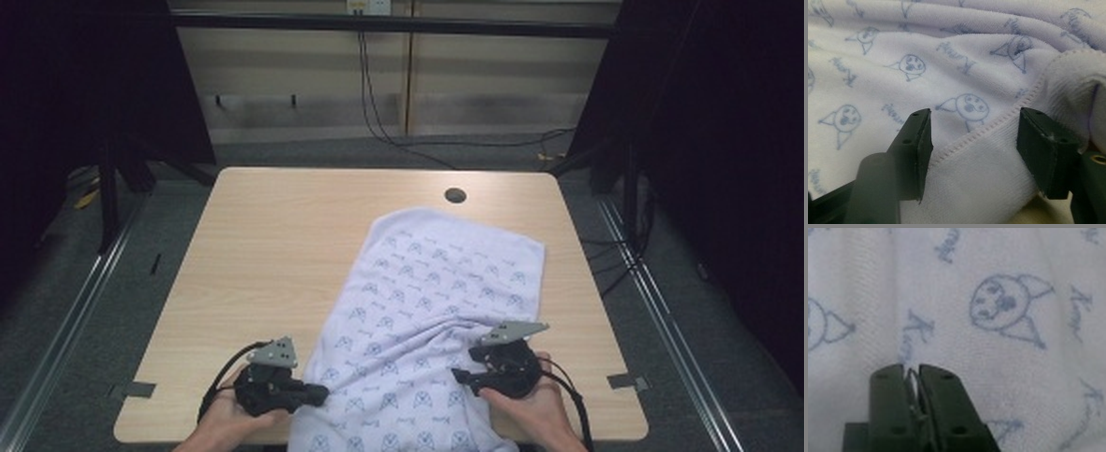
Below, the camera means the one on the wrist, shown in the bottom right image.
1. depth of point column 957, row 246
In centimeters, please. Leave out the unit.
17.6
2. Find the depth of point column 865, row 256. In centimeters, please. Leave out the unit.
14.3
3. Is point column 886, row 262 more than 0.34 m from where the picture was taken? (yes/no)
no
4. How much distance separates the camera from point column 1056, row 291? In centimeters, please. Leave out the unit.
19.1
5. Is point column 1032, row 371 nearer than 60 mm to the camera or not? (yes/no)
no
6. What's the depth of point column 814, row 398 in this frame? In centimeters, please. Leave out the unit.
10.9
